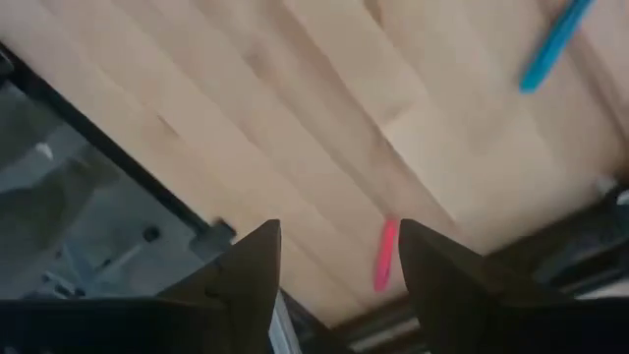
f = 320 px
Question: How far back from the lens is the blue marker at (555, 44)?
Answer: about 21.1 cm

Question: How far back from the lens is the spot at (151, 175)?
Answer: about 31.0 cm

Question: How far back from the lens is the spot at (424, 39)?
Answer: about 22.4 cm

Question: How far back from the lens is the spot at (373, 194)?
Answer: about 28.8 cm

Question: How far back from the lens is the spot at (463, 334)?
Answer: about 7.1 cm

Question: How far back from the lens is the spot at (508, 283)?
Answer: about 6.4 cm

